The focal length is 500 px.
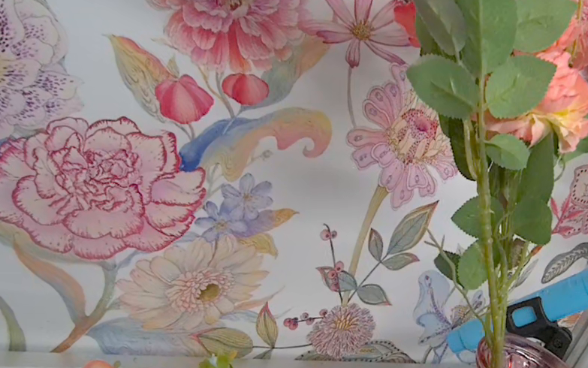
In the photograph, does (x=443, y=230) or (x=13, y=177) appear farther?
(x=443, y=230)

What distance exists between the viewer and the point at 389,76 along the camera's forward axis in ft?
1.712

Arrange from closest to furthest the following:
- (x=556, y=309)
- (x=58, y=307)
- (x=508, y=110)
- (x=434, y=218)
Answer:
(x=508, y=110)
(x=556, y=309)
(x=58, y=307)
(x=434, y=218)

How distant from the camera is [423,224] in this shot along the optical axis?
60.7 centimetres

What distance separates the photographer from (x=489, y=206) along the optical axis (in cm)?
28.4

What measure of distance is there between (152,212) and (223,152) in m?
0.084

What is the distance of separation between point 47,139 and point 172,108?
0.312ft

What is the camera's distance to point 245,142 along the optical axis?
0.513 meters

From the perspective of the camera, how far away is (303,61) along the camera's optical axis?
0.496m

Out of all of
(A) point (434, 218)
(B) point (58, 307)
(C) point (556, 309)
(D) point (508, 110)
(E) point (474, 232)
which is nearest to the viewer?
(D) point (508, 110)

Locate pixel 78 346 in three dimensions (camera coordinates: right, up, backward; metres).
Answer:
(-0.204, -0.154, -0.556)

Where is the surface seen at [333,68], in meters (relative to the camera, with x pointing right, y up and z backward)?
(0.043, 0.101, -0.506)

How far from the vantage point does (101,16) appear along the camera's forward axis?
44.9 cm

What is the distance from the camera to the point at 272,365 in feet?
2.012

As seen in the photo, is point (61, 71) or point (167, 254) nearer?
point (61, 71)

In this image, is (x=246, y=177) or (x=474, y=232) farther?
(x=246, y=177)

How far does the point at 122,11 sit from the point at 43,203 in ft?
0.540

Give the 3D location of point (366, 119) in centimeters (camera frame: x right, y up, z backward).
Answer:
(7.8, 6.2, -53.4)

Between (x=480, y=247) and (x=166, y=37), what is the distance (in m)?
0.304

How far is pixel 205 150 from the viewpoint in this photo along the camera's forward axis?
0.507 meters

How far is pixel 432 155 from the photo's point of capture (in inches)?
22.52

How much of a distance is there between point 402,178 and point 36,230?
34.6cm

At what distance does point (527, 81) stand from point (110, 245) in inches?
15.88
